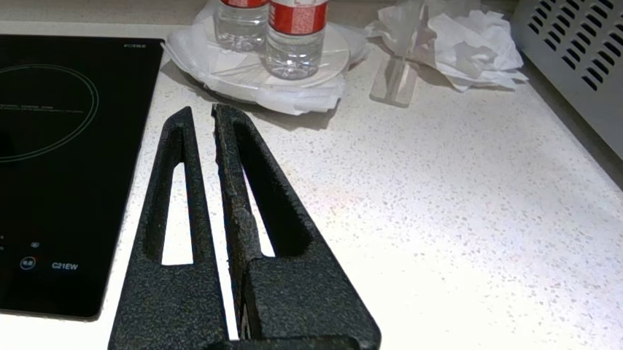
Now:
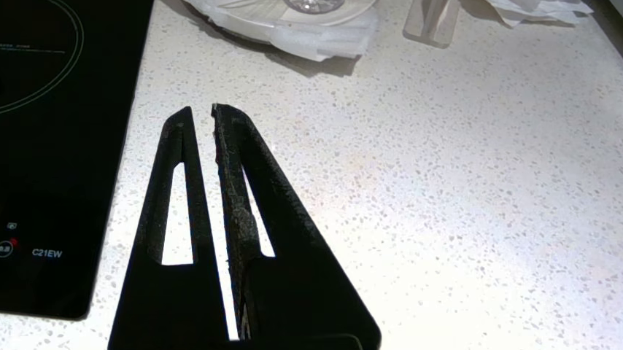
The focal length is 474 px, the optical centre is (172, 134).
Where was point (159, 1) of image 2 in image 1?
[162, 73]
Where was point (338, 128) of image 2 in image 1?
[315, 169]
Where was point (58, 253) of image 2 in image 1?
[75, 266]
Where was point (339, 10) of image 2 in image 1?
[313, 76]
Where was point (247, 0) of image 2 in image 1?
[236, 69]
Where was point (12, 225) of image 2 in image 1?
[35, 244]
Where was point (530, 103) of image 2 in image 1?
[480, 149]
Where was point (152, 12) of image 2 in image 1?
[157, 82]
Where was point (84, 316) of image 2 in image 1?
[96, 315]
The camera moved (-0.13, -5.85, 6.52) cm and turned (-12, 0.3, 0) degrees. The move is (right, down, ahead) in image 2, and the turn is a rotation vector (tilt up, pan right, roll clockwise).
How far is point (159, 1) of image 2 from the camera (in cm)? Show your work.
Same point in image 1: (162, 73)
Lens distortion: small
Without the rotation = (162, 73) rotated by (12, -0.3, 0) degrees = (159, -32)
Shift in y = -32 − 1 = -33 px
Pixels from centre = -32 − 134 = -166 px
Depth = (focal length × move down − pixels from centre × move ahead) ÷ shift = (474 × (-5.85) − (-166) × 6.52) ÷ (-33) = (-2772.9 − (-1082.32)) ÷ (-33) = -1690.58 ÷ (-33) = 51.2 cm
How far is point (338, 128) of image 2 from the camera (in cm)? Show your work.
Same point in image 1: (315, 169)
Lens distortion: small
Without the rotation = (315, 169) rotated by (12, -0.3, 0) degrees = (313, 69)
Shift in y = 69 − 128 = -59 px
Pixels from centre = 69 − 134 = -65 px
Depth = (focal length × move down − pixels from centre × move ahead) ÷ shift = (474 × (-5.85) − (-65) × 6.52) ÷ (-59) = (-2772.9 − (-423.8)) ÷ (-59) = -2349.1 ÷ (-59) = 39.8 cm
